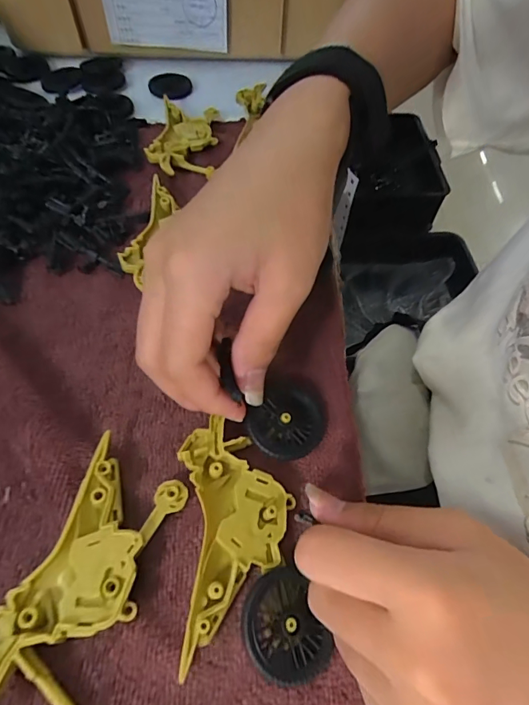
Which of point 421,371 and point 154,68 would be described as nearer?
point 421,371

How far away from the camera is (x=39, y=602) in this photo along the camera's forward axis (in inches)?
6.52

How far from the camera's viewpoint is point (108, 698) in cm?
15.4

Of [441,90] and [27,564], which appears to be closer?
[27,564]

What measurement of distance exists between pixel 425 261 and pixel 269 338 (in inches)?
39.85

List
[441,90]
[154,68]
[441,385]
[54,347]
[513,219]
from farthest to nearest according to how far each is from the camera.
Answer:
1. [513,219]
2. [154,68]
3. [441,90]
4. [441,385]
5. [54,347]

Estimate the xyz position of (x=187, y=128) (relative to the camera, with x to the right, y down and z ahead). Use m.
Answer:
(-0.062, -0.180, 0.338)

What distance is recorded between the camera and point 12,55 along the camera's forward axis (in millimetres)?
406

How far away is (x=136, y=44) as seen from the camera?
400 mm

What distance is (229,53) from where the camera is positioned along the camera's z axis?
0.415m

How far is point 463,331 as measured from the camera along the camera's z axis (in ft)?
1.026

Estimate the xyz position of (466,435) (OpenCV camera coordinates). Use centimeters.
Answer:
(12.6, 5.2, 26.2)

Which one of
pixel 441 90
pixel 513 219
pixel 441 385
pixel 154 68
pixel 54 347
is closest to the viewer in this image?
pixel 54 347

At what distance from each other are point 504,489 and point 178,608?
0.173 metres

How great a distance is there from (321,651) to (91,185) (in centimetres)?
30.2

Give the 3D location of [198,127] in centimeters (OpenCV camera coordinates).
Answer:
(-5.3, -18.2, 33.9)

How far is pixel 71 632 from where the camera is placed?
0.154 meters

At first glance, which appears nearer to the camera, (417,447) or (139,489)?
(139,489)

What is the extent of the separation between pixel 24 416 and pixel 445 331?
11.50 inches

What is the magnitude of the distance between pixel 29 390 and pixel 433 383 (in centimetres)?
26.0

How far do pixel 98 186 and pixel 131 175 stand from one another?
30mm

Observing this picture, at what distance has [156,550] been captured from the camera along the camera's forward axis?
0.181 meters

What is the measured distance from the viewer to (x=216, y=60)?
0.424m
